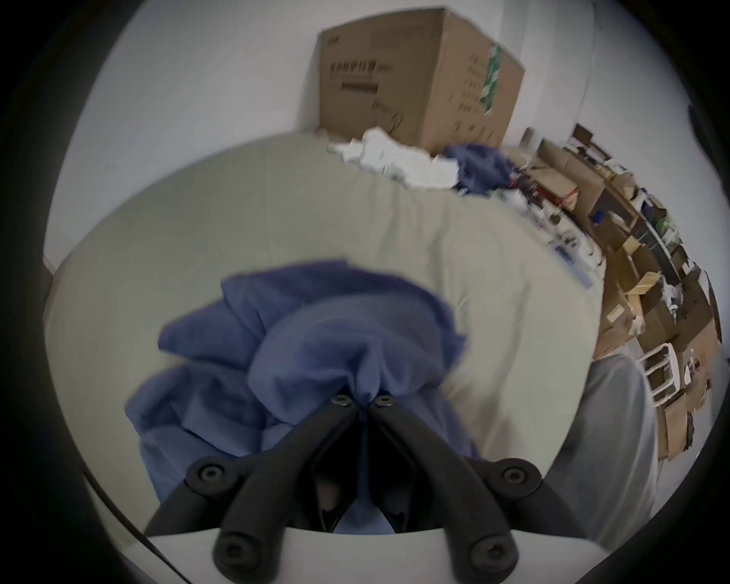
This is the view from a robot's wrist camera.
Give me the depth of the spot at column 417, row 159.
45.5 cm or so.
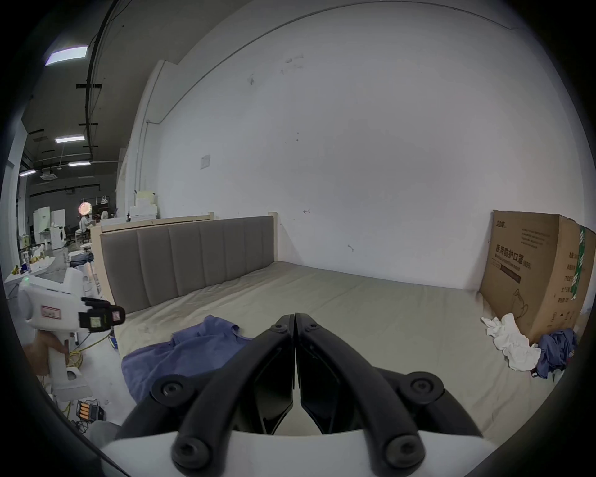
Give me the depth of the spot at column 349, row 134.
100.7 cm or so.
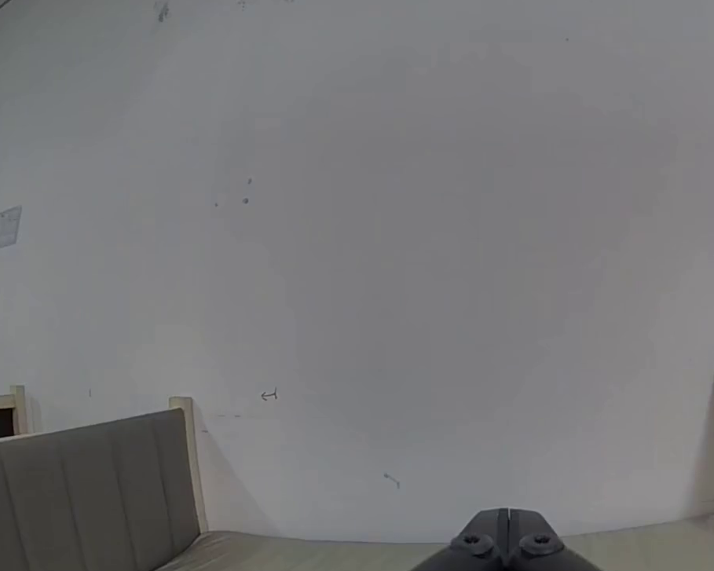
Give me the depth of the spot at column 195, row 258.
134.4 cm or so.
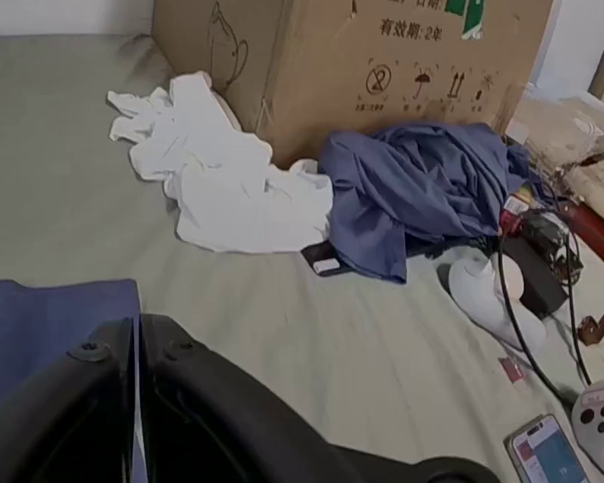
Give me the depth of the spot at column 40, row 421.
6.1 cm or so.
